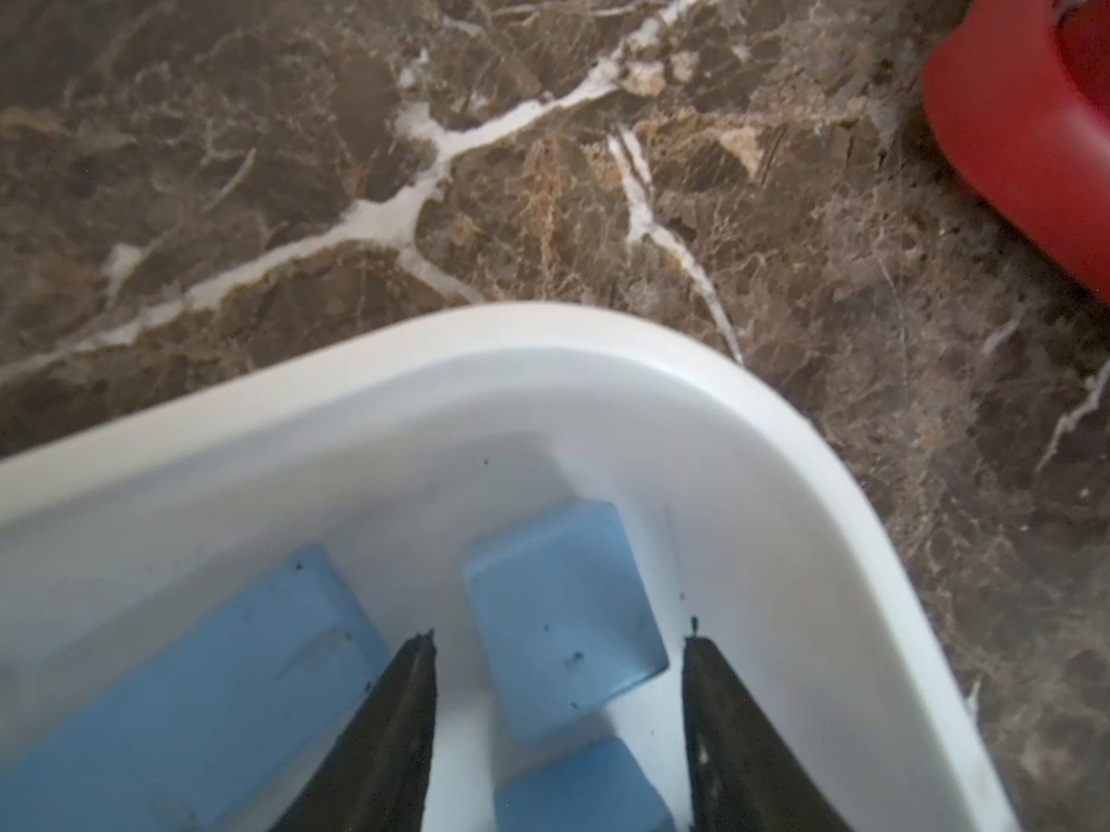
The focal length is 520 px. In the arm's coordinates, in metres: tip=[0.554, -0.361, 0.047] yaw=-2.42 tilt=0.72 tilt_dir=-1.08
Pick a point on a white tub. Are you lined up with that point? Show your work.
White tub: pixel (784, 425)
Spot straight below the gripper: (559, 666)
Offset right in the image ≈ 0.022 m
Offset up in the image ≈ 0.037 m
Image right, in the arm's axes = (cos(yaw), sin(yaw)) = (cos(-2.42), sin(-2.42)) = (-0.751, -0.661)
Image up, in the arm's axes = (-sin(yaw), cos(yaw)) = (0.661, -0.751)
Move = offset right × image right + offset up × image up = 0.022 × (-0.751, -0.661) + 0.037 × (0.661, -0.751) = (0.008, -0.042) m
Goal = tip + move = (0.554, -0.361) + (0.008, -0.042) = (0.562, -0.403) m
Length of the move = √(0.008² + (-0.042)²) = 0.043 m
Lined up (within 0.02 m)? 0.043 ≥ 0.02, so no
